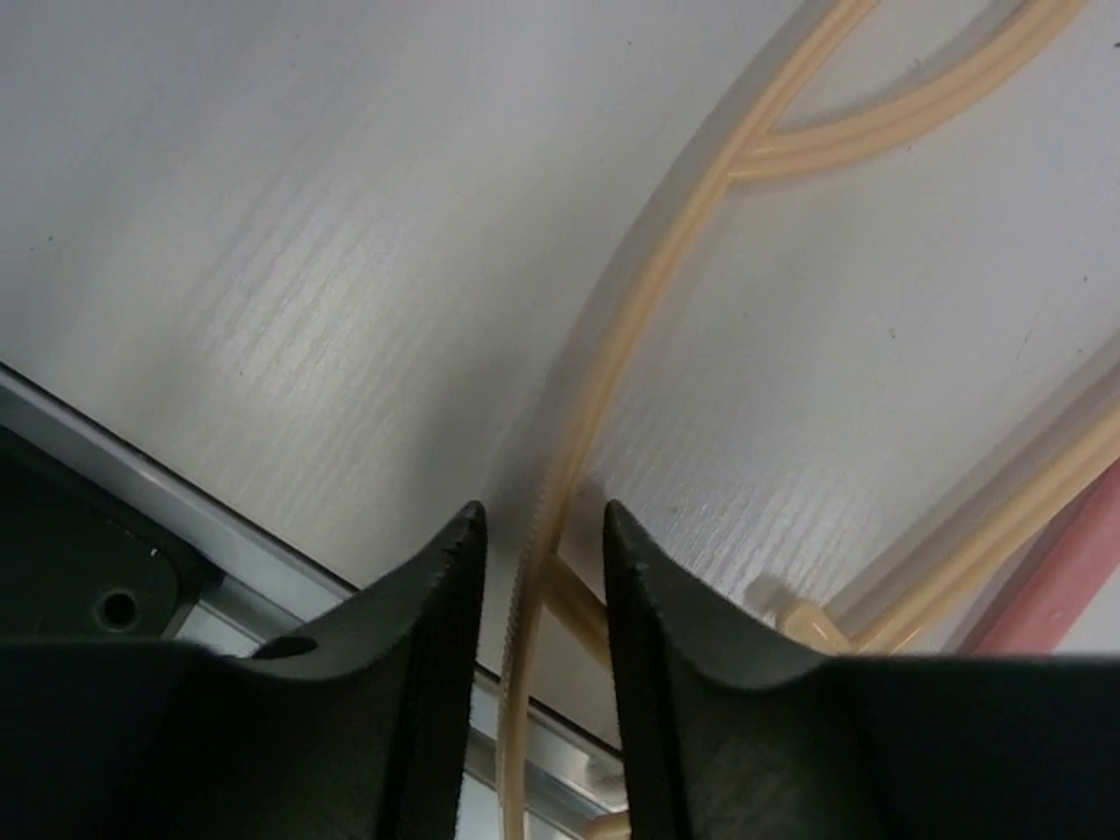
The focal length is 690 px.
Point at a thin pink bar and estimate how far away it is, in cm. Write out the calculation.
Pixel: (1082, 559)
Opposite edges: (1045, 558), (1094, 595)
Size in the image = sqrt((1094 - 1045)**2 + (595 - 558)**2) = 61 px
Real size ~ 1.5 cm
Distance = focal length * real size / size in the image = 690 * 1.5 / 61 = 17.0 cm
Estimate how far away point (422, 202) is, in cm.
15.4
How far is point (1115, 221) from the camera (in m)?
0.158
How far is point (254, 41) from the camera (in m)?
0.153
